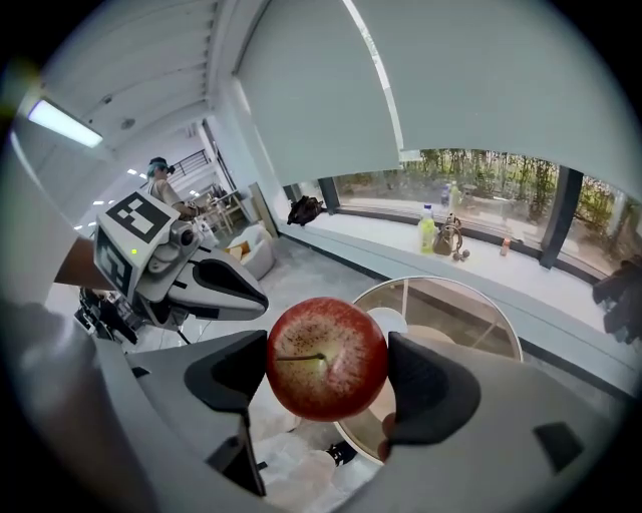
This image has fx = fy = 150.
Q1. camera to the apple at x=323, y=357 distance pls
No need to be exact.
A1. 0.07m.

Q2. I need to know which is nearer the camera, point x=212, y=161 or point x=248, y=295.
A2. Point x=248, y=295.

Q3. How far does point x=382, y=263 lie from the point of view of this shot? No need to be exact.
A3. 1.11m.

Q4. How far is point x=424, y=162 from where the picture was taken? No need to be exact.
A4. 0.83m.

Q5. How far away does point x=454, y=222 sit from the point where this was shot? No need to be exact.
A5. 0.64m.

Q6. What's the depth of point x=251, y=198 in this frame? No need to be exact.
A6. 3.04m.

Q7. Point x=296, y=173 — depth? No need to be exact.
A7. 1.70m.

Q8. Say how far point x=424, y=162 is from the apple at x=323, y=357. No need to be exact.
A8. 1.25m.

